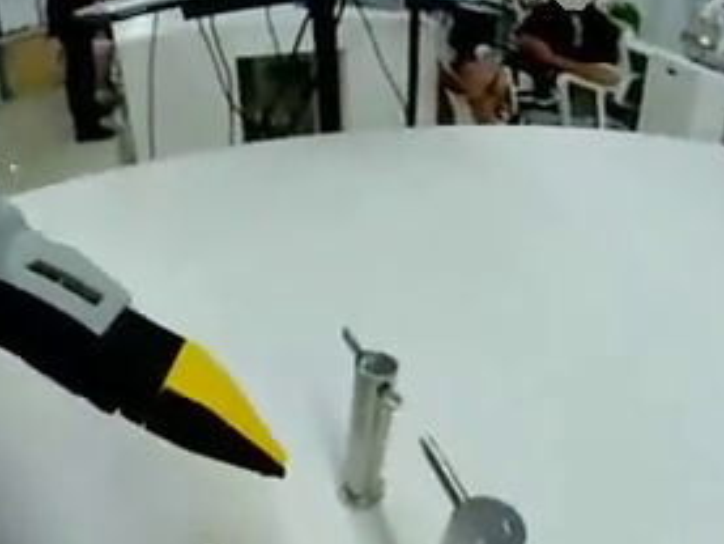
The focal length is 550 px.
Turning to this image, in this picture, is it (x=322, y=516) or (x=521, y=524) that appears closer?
(x=521, y=524)

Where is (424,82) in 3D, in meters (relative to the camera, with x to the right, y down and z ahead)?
(0.270, -0.739, 2.065)

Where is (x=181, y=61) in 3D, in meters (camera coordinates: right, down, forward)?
(-0.572, -0.763, 1.773)

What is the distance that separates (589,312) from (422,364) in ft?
0.41

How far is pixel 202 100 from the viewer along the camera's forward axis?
185.2cm

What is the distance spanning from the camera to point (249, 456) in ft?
0.50

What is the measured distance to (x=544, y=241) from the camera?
389mm

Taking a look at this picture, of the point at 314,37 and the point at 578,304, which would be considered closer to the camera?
the point at 578,304

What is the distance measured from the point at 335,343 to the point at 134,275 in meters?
0.14

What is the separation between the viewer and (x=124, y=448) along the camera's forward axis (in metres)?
0.20

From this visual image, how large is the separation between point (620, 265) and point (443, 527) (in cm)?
26.8

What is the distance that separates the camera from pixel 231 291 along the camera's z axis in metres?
0.31

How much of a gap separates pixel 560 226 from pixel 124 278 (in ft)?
1.05

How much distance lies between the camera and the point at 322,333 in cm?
27.8

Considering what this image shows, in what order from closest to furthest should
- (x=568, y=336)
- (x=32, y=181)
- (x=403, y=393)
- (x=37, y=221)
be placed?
1. (x=403, y=393)
2. (x=568, y=336)
3. (x=37, y=221)
4. (x=32, y=181)

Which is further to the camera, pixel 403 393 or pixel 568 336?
pixel 568 336

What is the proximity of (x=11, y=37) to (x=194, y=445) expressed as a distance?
4.99 m

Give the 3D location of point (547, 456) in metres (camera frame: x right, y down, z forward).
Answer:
(0.082, 0.073, 0.219)

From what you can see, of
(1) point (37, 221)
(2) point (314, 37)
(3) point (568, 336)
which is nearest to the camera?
(3) point (568, 336)

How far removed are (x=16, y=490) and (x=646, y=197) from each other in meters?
0.57

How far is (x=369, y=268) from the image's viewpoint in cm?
33.8

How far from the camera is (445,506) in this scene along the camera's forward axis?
0.636 feet

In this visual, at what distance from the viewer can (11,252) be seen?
0.467 ft
